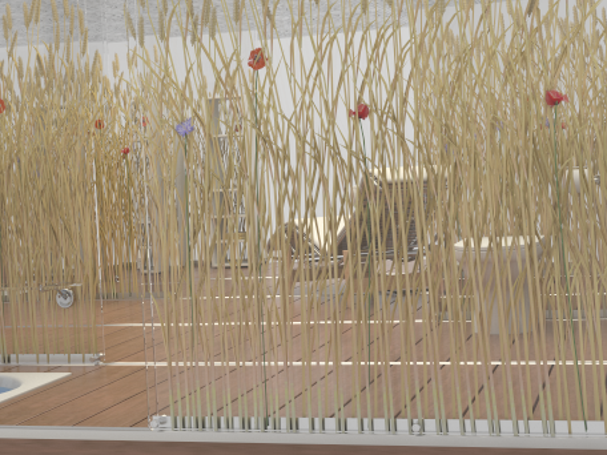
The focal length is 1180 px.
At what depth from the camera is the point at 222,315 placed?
3858 millimetres

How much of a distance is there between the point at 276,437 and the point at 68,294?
1.86 metres

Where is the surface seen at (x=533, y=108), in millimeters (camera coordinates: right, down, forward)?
(686, -357, 3535)

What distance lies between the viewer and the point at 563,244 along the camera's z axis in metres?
3.54

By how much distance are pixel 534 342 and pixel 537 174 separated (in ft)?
1.65

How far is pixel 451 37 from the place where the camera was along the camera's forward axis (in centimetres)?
359

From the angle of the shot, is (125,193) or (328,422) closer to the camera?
(328,422)

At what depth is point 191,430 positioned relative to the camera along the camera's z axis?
12.8 ft

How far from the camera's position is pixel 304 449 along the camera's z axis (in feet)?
12.6

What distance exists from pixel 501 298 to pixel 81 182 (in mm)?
2403

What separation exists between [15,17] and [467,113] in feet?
8.67

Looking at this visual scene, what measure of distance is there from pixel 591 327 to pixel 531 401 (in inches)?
11.3

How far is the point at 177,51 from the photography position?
12.6ft

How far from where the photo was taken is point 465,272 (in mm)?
3626

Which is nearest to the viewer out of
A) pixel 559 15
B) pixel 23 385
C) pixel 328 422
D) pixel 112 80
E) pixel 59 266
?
pixel 559 15

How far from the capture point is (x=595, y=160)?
11.5 feet

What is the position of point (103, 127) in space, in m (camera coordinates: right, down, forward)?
(-1.37, -0.69, 8.03)

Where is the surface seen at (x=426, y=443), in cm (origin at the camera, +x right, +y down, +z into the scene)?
(38, 67, 372)

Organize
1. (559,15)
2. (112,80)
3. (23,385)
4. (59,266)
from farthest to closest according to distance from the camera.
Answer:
(112,80), (59,266), (23,385), (559,15)

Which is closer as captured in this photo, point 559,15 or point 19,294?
point 559,15

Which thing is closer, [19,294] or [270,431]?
[270,431]

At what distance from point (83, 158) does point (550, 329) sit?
2553 millimetres

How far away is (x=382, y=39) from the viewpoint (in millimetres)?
3646
